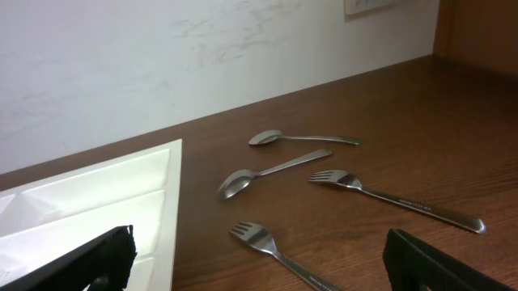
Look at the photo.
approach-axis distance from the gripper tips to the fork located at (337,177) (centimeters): 23.1
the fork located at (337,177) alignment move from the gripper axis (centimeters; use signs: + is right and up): (10.6, -11.5)
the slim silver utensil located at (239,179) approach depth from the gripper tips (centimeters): 26.9
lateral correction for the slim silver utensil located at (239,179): left
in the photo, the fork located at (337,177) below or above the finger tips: above
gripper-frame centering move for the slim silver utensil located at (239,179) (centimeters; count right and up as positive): (-2.7, -14.2)
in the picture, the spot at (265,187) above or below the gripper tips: above
